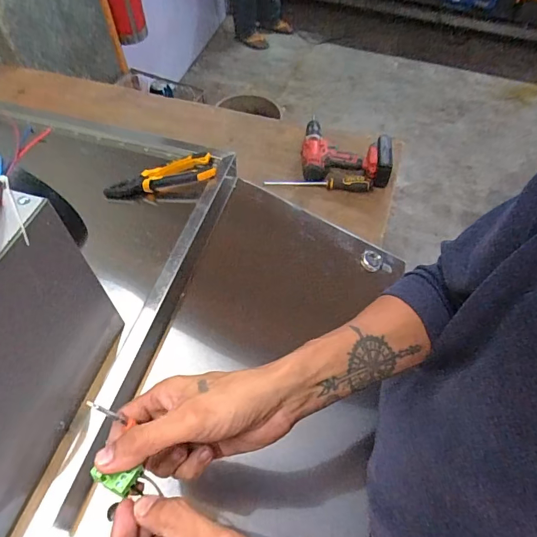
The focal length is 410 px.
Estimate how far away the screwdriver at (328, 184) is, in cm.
96.4
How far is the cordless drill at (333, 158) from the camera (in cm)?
98.6
